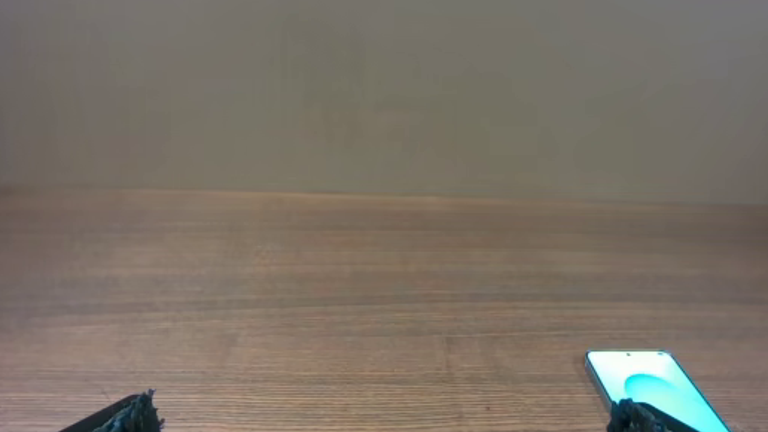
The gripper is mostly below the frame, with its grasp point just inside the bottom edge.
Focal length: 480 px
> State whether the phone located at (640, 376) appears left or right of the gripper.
right
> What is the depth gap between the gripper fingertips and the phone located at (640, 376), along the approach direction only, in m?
0.206 meters
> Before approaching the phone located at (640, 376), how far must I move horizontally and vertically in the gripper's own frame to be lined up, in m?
0.180 meters to the right / 0.163 meters down
